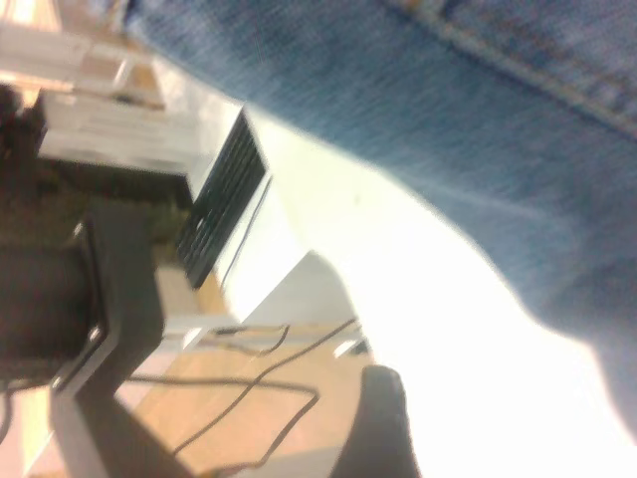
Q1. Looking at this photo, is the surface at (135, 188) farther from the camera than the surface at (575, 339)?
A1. yes

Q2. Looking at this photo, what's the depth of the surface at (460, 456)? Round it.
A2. Somewhere near 0.3 m.

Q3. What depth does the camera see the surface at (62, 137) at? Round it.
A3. It's roughly 1.1 m from the lens.

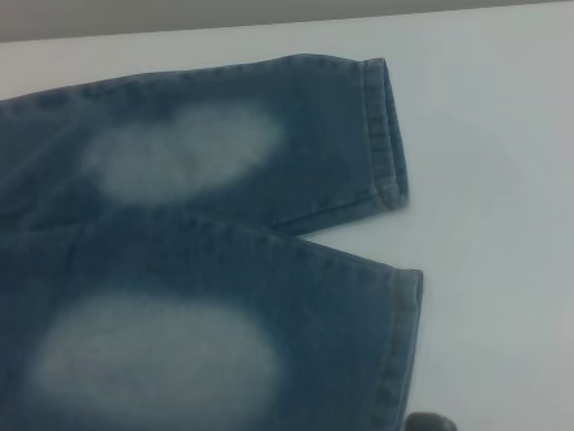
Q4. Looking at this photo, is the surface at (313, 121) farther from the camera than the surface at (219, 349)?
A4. yes

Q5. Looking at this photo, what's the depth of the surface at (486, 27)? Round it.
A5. Somewhere near 0.7 m.

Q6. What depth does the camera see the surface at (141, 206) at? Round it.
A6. It's roughly 0.6 m from the lens.

